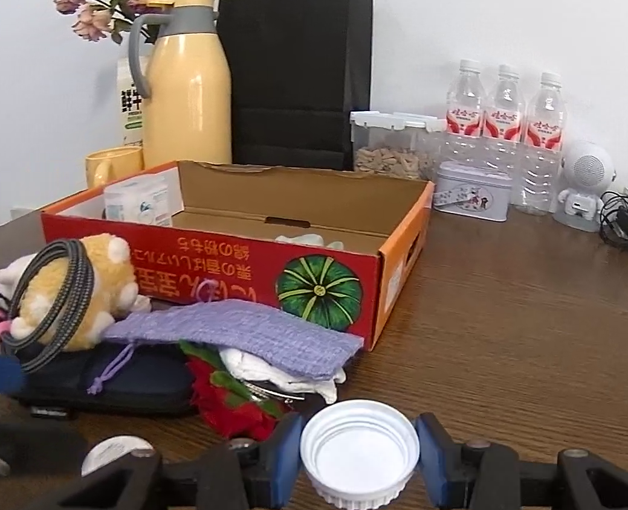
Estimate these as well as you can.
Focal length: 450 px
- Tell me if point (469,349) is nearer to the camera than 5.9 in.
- no
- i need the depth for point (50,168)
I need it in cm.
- Looks like 115.2 cm.
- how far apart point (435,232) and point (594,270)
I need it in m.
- 0.199 m
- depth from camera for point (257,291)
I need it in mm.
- The camera is 308 mm from point (257,291).
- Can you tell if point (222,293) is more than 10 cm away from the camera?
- yes
